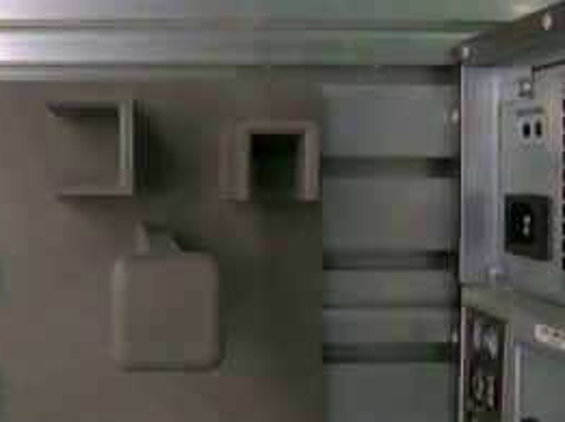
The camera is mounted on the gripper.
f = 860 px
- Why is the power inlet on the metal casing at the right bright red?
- The power inlet on the metal casing is black, not bright red.
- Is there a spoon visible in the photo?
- No, there is not.
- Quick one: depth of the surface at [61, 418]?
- It's roughly 352 mm from the lens.
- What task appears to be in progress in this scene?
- The task is not certain, but it may involve connecting or inspecting computer hardware beside a board with moulded holders.
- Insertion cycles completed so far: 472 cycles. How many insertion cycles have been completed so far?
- 472 cycles.
